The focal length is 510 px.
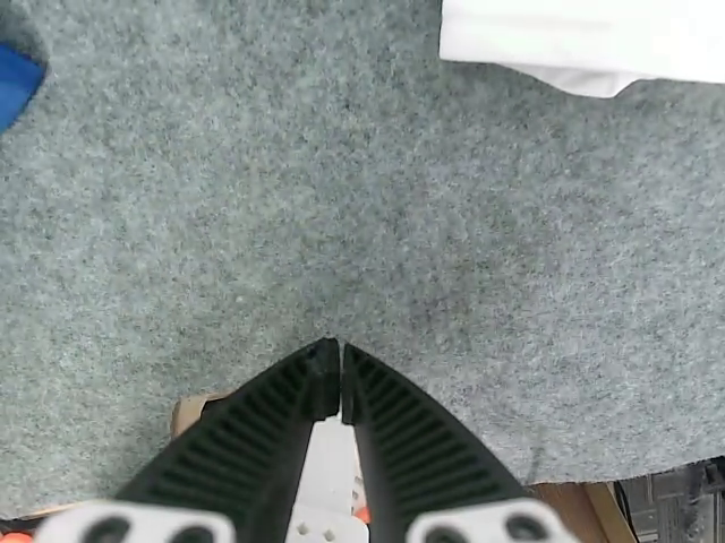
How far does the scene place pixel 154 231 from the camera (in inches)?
8.07

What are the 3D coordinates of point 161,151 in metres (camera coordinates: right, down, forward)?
(-0.079, -0.045, 0.192)

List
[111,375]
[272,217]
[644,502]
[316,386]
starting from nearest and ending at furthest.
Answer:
[316,386], [272,217], [111,375], [644,502]

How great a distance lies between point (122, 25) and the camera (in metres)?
0.175

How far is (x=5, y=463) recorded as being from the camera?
0.852 feet

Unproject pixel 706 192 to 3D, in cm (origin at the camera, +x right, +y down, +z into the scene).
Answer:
(12.6, -3.0, 19.4)

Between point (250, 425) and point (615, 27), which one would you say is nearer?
point (250, 425)

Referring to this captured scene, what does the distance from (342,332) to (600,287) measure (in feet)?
0.358

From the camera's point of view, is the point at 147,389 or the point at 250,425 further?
the point at 147,389

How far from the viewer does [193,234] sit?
205 millimetres

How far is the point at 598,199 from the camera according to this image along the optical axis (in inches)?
7.73

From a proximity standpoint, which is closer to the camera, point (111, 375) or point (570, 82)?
point (570, 82)

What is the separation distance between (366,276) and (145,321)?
0.324ft

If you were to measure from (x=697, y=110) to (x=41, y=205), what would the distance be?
249 mm

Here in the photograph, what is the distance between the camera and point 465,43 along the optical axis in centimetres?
15.0

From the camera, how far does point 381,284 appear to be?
21.2 centimetres

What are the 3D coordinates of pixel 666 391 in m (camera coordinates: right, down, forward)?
(0.132, 0.054, 0.230)

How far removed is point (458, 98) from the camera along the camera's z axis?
18.2cm

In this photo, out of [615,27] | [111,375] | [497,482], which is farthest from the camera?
[111,375]

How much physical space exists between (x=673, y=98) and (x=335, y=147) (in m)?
0.121

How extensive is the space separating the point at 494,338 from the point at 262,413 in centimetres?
14.2

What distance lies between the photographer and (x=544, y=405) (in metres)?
0.236

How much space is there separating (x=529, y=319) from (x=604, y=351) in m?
0.037
